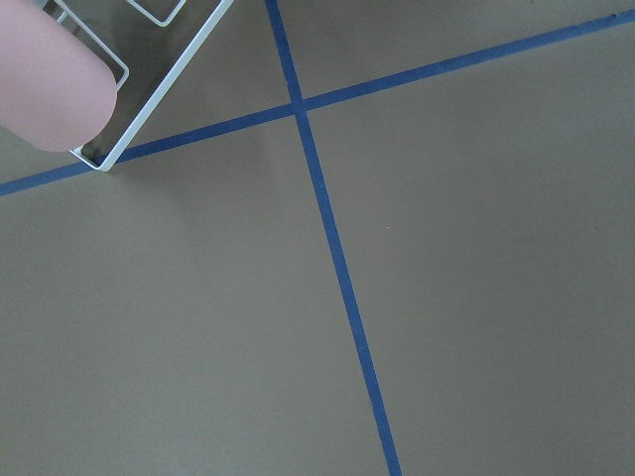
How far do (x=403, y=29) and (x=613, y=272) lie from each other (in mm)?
261

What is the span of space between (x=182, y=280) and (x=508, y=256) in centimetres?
27.0

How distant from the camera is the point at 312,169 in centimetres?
38.1

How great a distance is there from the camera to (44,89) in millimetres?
280

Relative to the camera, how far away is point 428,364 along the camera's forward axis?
14.99 inches

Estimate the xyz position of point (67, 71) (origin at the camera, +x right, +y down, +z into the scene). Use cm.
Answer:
(-15.6, -10.5, 28.7)

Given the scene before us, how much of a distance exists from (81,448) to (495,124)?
440mm

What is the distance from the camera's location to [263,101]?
38.2 centimetres

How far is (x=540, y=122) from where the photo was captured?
0.37 m

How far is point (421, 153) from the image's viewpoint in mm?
377

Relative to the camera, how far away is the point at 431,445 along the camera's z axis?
0.38m

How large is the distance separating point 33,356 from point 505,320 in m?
0.40

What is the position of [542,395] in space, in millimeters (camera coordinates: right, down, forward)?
(184, 127, 377)

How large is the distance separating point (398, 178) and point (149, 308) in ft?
0.77

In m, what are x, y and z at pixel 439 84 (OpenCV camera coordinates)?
(0.099, -0.127, 0.376)

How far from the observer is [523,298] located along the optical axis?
0.38 meters

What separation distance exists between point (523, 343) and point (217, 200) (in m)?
0.28

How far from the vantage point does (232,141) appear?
15.08 inches
